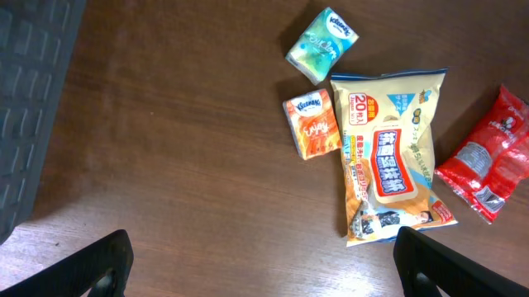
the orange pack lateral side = right
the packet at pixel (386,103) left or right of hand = right
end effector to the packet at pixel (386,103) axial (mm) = 240
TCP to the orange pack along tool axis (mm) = 227
